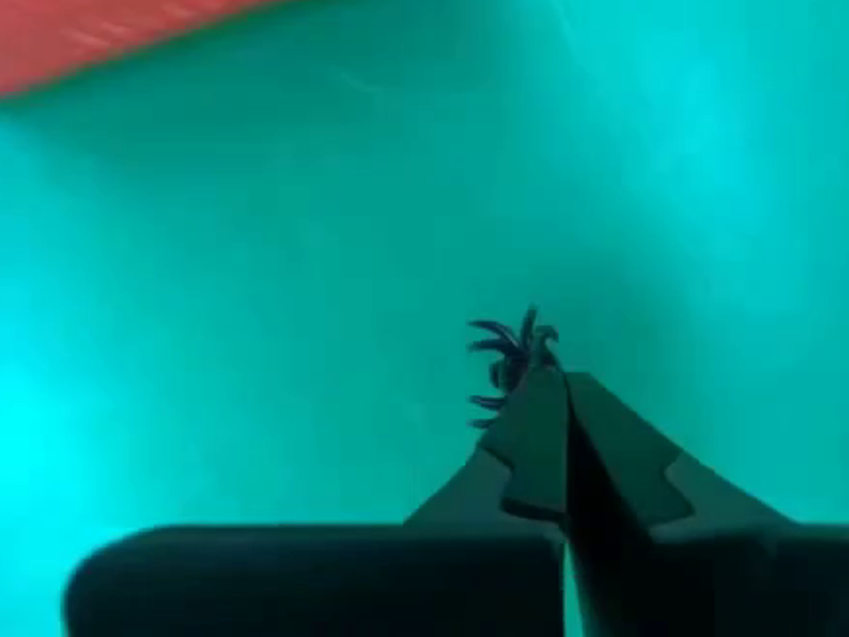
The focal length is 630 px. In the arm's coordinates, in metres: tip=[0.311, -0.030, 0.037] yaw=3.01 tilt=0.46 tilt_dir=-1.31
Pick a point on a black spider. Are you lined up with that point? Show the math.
Black spider: at (507, 349)
Spot straight below the gripper: (575, 386)
Error right in the image ≈ -0.015 m
Error up in the image ≈ 0.007 m
Image right, in the arm's axes = (cos(yaw), sin(yaw)) = (cos(3.01), sin(3.01)) = (-0.991, 0.131)
Image up, in the arm's axes = (-sin(yaw), cos(yaw)) = (-0.131, -0.991)
Move = error right × image right + error up × image up = -0.015 × (-0.991, 0.131) + 0.007 × (-0.131, -0.991) = (0.014, -0.009) m
Target = tip + move = (0.311, -0.030) + (0.014, -0.009) = (0.325, -0.039) m
Length of the move = √(0.014² + (-0.009)²) = 0.017 m
Lined up (within 0.02 m)? 0.017 < 0.02, so yes
